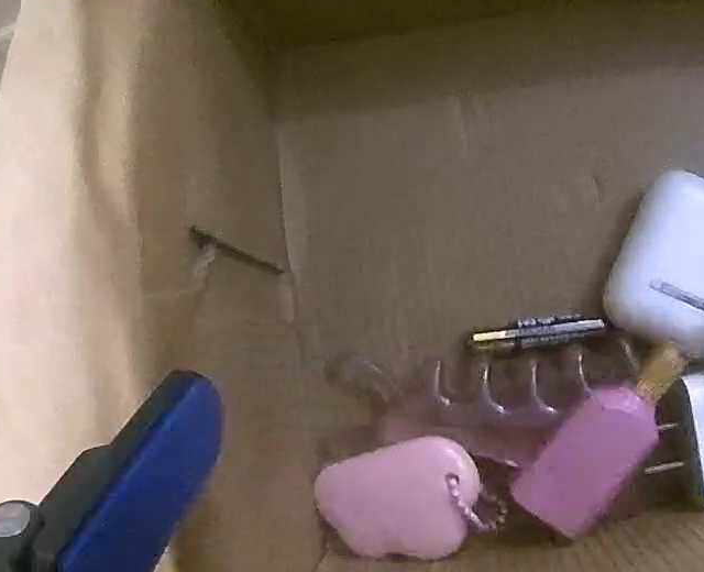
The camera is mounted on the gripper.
[request] Guess how far the spot at [45, 224] is from the lens. In centimeters, please.
[reply] About 28.4cm.
[request] Checking: how far is the spot at [653, 570] from my camera right now, in centimeters?
[reply] About 14.8cm.
[request] Estimate the camera's range to the spot at [408, 89]. In centimeters, please.
[reply] About 22.7cm.
[request] camera to the spot at [128, 394] distance pls
In centimeters, please.
[reply] About 24.7cm.
[request] I'm checking: the spot at [460, 402] further than 30cm from the camera? True or false?
[reply] False.
[request] How much is the distance from the spot at [653, 570] to the spot at [45, 224], in centimeters?
[reply] About 26.8cm.
[request] What's the range from the camera to the spot at [361, 277], in centimeters?
[reply] About 22.3cm.
